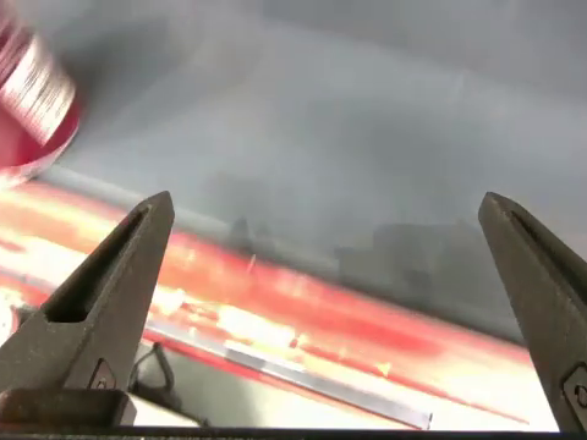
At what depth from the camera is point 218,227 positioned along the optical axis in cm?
18.2

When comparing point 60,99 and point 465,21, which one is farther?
point 465,21

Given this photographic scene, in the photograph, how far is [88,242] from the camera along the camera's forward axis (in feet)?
0.609

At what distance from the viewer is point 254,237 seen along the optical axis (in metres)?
0.181

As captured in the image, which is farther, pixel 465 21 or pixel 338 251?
pixel 465 21

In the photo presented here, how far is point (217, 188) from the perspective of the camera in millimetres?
190

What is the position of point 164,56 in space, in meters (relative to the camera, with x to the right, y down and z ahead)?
(-0.072, -0.092, 0.224)

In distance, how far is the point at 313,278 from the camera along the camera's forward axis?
175 millimetres

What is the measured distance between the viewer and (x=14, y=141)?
0.170 meters

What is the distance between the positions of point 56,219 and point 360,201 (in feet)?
0.469

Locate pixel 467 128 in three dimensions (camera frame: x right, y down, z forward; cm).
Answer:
(9.2, -4.8, 21.1)

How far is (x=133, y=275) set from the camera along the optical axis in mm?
94

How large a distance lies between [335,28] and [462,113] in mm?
89

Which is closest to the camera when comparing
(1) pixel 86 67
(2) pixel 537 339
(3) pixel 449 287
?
(2) pixel 537 339

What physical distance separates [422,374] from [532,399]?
4.6 cm

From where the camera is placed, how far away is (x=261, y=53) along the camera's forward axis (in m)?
0.227

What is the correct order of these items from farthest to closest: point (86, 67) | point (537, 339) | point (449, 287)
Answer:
point (86, 67)
point (449, 287)
point (537, 339)

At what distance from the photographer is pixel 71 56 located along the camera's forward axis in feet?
0.734

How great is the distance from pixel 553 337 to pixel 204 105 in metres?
0.183

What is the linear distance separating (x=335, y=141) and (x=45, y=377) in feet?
0.547

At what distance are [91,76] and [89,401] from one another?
0.205 metres

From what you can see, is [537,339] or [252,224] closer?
[537,339]

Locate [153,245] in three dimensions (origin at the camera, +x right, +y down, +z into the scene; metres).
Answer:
(-0.037, 0.007, 0.106)
